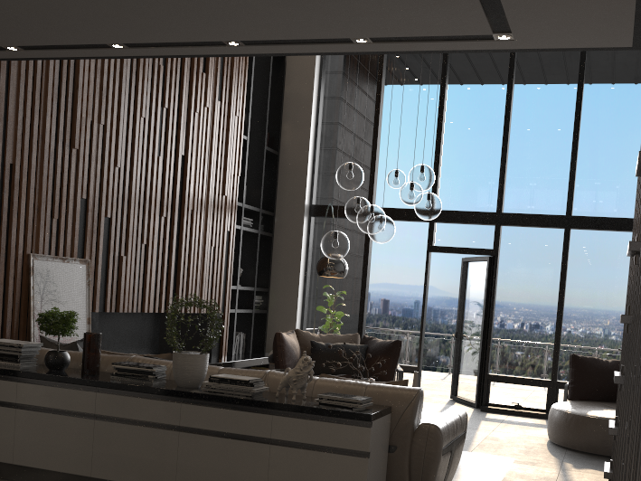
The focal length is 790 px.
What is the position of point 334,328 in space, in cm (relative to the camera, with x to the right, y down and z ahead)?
(20, 120, 1074)

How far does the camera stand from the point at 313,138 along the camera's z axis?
10932mm

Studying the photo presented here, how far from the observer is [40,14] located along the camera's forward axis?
4.34 m

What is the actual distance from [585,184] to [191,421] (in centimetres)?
685

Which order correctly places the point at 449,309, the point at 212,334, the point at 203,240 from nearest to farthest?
the point at 212,334 < the point at 203,240 < the point at 449,309

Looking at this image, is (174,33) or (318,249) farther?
(318,249)

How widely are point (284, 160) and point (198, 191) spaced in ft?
8.22

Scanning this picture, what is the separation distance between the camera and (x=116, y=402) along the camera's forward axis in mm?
4688

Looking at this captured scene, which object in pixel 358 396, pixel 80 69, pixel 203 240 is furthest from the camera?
pixel 203 240

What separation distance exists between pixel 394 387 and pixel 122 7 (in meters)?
2.48

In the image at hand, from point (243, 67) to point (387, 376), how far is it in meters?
3.94

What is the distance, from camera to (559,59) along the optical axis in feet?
32.9

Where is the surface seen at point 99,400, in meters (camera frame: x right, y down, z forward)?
(-1.32, 0.96, 4.73)

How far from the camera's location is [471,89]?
10.4 meters

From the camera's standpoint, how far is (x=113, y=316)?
8036 mm

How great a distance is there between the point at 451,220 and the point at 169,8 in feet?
21.8

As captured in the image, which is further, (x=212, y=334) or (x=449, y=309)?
(x=449, y=309)

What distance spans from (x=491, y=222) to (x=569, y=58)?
222cm

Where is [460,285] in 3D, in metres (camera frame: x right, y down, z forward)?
(1.93, 0.61, 10.81)

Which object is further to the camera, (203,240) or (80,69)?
(203,240)

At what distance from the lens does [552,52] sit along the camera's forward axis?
10071mm

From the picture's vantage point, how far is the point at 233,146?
9333 mm

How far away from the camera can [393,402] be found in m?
4.52
